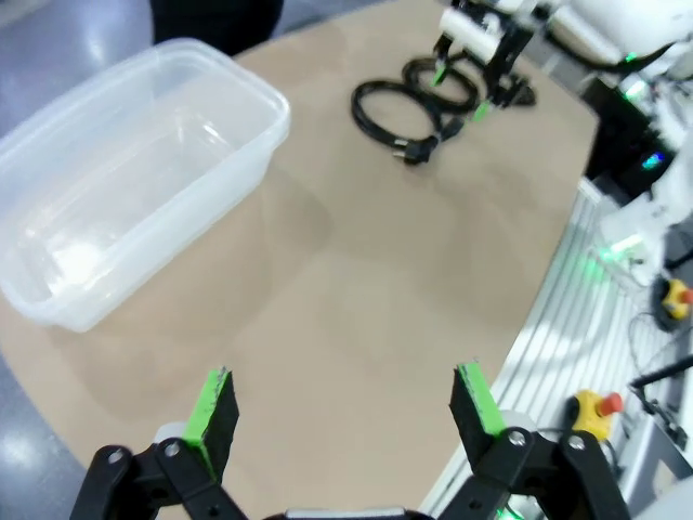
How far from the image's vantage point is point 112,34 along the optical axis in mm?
1708

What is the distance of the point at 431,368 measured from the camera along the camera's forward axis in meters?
0.42

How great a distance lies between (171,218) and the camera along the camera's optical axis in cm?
31.2

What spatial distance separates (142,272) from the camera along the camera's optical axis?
355 millimetres

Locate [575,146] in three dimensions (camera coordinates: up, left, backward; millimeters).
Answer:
(262, -504, -730)

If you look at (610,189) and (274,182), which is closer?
(274,182)

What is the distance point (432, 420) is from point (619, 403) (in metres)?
0.40

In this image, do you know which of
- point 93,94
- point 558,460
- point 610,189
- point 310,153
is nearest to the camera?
point 558,460

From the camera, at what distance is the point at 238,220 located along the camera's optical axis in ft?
1.45

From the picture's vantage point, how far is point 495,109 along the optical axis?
0.69 metres

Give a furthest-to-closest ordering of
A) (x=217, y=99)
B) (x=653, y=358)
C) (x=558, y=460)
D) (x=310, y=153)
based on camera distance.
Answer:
(x=653, y=358) → (x=310, y=153) → (x=217, y=99) → (x=558, y=460)

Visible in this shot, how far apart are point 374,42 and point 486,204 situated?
0.40m

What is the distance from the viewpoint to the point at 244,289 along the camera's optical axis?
40.8cm

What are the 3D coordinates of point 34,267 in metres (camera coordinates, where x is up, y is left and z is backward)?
(-0.001, 0.346, -0.338)

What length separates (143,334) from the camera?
35.8 cm

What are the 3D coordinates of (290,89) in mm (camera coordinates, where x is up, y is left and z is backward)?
(275, 85, -563)

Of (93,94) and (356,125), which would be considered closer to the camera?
(93,94)

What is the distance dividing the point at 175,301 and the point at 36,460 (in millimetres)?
1215

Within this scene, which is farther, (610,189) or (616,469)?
(610,189)

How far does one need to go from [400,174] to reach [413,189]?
2.8 cm

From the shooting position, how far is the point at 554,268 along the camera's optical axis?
29.46 inches

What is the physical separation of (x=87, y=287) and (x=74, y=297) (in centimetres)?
1.4

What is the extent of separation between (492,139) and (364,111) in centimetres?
24.5
